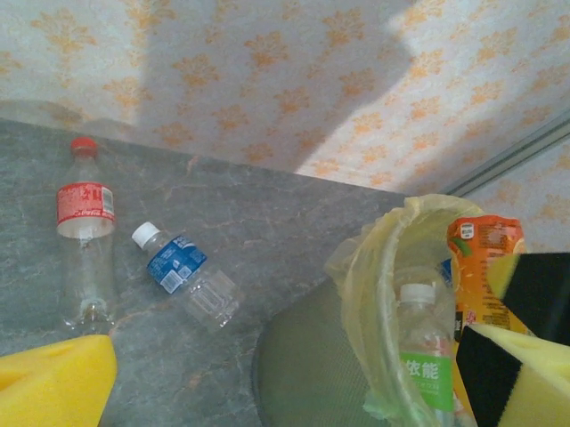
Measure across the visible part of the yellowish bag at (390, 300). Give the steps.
Physical size ≈ 17.5 cm
Edges: (367, 410), (412, 197)
Size in pixels = √((412 − 367)² + (410 − 197)²) = 218 px
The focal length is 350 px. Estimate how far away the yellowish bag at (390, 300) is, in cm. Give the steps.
Depth = focal length × physical size / size in pixels = 350 × 17.5 / 218 = 28.1 cm
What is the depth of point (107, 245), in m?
0.40
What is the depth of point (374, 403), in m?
0.24
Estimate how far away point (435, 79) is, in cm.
51.0
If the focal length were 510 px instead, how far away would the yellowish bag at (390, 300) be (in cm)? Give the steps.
Depth = focal length × physical size / size in pixels = 510 × 17.5 / 218 = 40.9 cm
